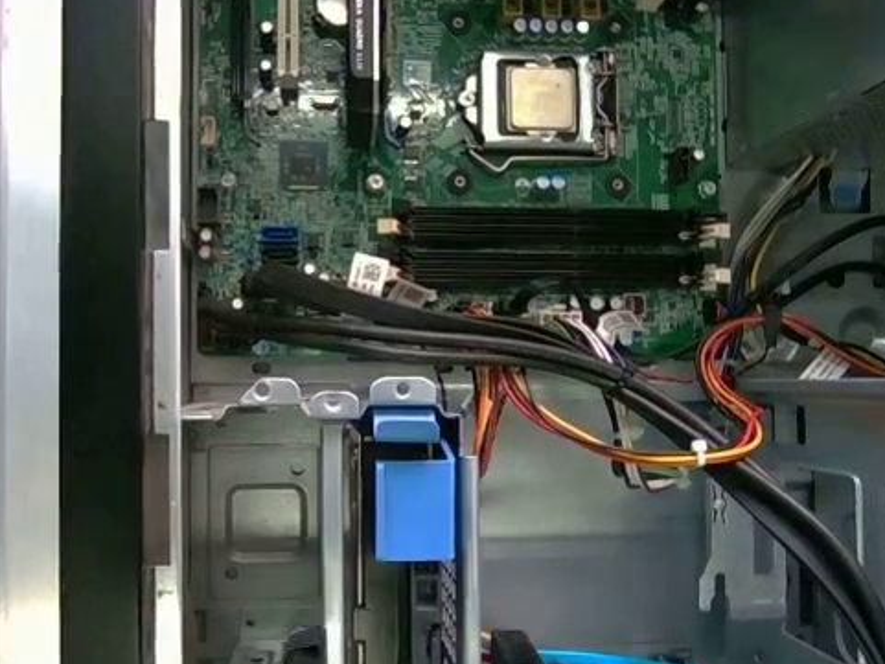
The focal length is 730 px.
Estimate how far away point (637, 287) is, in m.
0.340
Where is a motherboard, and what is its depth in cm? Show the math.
Pixel: (455, 113)
Edge pixels: (197, 136), (718, 136)
Span in the image = 718 - 197 = 521 px
Physical span: about 24.5 cm
Depth = focal length * physical span / span in the image = 730 * 24.5 / 521 = 34.3 cm
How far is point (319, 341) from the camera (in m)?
0.267
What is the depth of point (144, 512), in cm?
17.3
